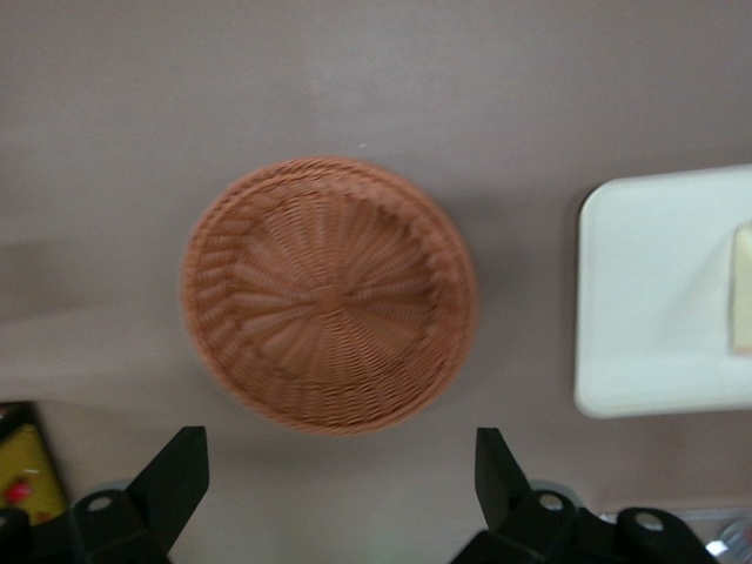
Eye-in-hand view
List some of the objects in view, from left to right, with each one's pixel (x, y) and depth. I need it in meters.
yellow and black box: [29, 477], 0.554 m
brown wicker basket: [324, 295], 0.492 m
white cutting board: [653, 327], 0.493 m

